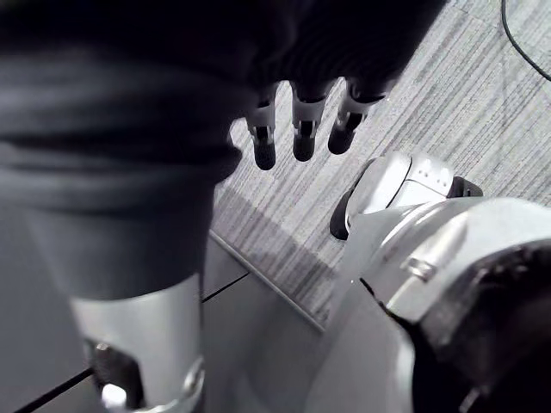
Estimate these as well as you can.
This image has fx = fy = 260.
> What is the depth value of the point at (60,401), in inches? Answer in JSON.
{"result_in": 6}
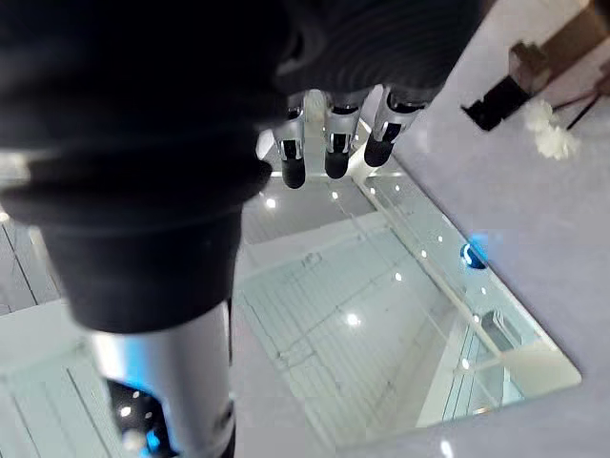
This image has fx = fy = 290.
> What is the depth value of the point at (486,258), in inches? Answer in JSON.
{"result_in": 24}
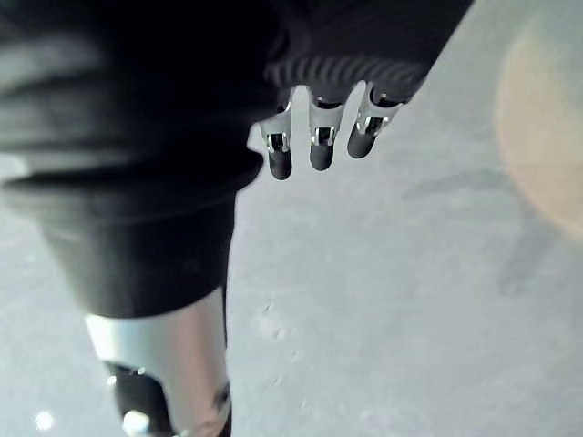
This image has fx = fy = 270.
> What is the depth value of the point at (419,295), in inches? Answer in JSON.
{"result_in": 10}
